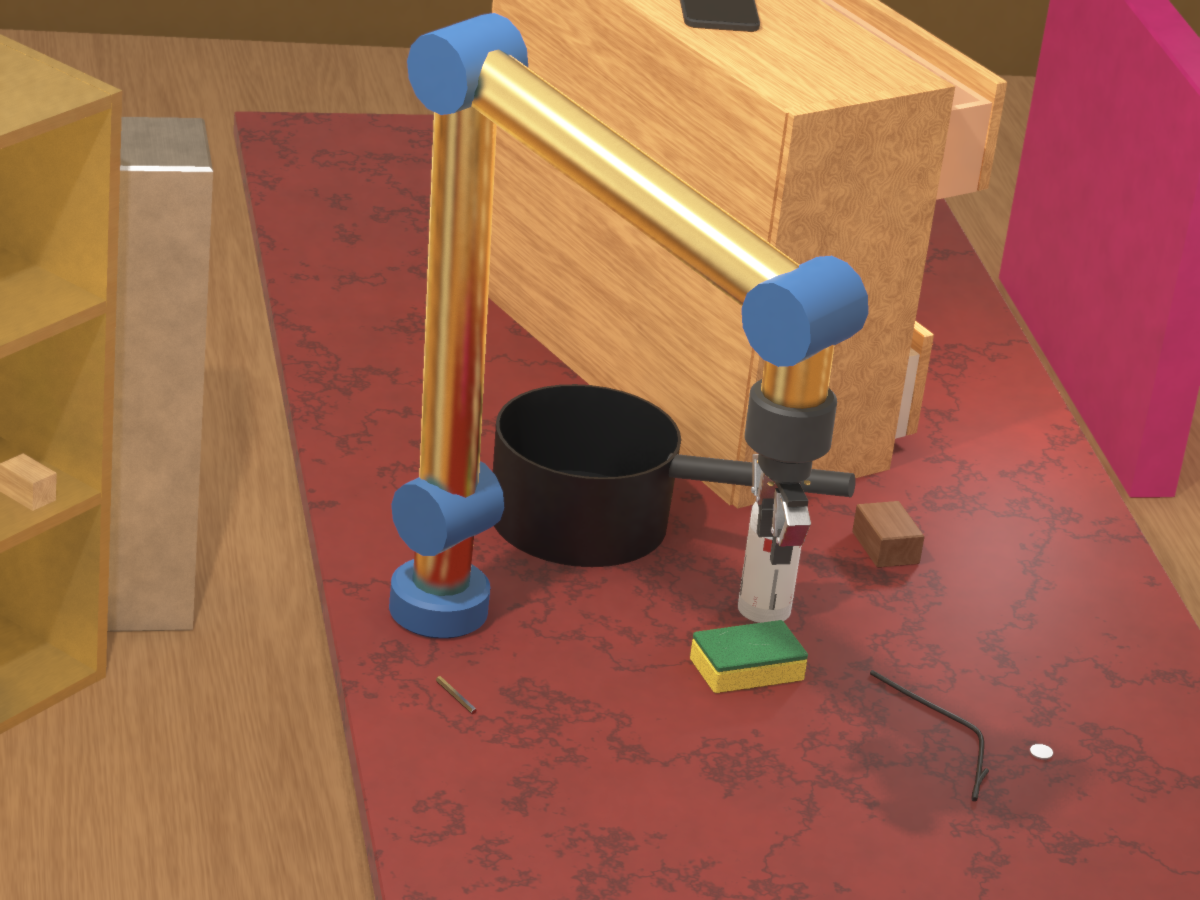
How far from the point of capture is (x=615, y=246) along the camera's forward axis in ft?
10.145

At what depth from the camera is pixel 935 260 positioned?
350.3 centimetres

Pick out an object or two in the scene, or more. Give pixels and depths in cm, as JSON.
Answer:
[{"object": "coin", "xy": [1041, 751], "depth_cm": 271.4}]

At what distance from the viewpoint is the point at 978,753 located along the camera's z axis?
270.1 cm

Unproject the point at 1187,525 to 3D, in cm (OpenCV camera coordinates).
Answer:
(82.0, 10.5, 446.5)

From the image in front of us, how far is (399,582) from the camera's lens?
2778 millimetres

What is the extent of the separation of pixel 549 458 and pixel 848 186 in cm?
39.0

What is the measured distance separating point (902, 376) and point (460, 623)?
543 millimetres

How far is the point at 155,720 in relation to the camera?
3.825 m

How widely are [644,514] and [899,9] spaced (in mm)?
2957

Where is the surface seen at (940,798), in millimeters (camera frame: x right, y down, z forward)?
(281, 288, 2645)

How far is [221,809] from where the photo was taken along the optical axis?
3.689 m

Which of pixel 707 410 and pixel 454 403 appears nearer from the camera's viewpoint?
pixel 454 403

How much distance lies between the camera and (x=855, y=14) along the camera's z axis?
10.237ft

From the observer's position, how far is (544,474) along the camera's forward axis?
2.854m

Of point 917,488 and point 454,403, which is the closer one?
point 454,403

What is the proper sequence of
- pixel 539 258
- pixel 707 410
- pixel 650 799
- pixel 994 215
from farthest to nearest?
pixel 994 215 → pixel 539 258 → pixel 707 410 → pixel 650 799

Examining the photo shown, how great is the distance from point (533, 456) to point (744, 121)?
384 mm
